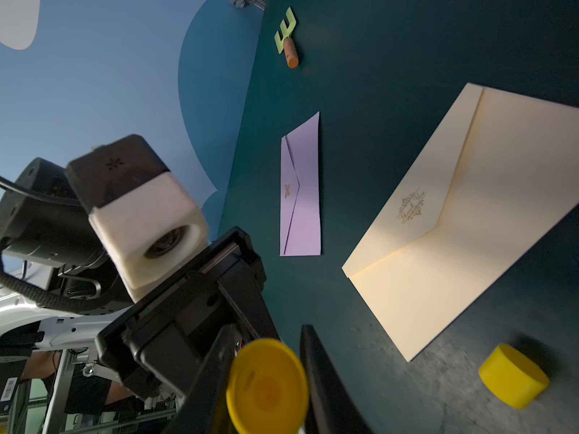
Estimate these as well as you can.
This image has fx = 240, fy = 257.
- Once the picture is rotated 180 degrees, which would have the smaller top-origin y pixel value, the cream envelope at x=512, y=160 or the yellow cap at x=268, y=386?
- The yellow cap.
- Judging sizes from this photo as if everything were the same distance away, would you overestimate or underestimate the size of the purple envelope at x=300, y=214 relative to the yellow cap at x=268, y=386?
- Underestimate.
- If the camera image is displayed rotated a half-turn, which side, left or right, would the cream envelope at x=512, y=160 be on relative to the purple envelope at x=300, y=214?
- Left.
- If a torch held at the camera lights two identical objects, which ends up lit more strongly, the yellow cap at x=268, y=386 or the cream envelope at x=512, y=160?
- The yellow cap.
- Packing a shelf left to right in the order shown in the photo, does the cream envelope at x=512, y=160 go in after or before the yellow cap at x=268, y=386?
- After.
